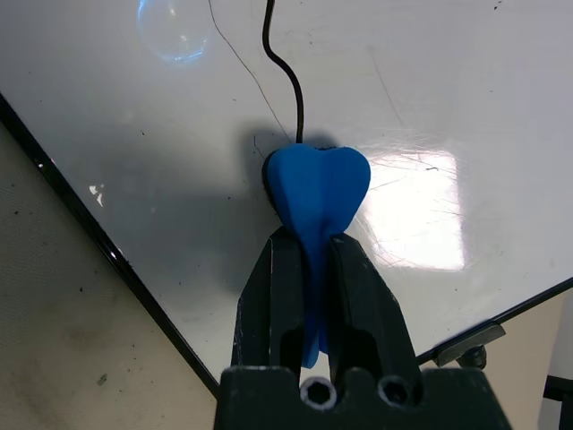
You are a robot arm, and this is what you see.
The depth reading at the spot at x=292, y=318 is 78 mm.
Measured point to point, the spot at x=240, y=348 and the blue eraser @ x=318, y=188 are 54 mm apart.
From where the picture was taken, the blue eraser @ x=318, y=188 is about 109 mm away.
